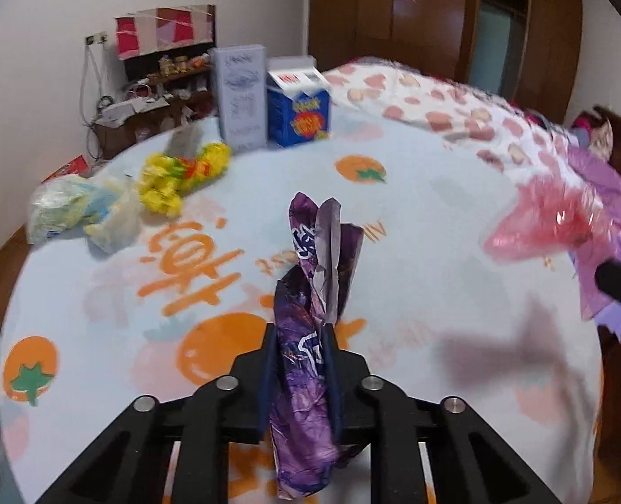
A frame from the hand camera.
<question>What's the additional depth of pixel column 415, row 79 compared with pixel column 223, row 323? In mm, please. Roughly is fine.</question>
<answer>838mm</answer>
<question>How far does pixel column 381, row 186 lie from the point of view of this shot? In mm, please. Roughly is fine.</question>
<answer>257mm</answer>
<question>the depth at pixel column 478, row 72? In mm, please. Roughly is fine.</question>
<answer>2325mm</answer>
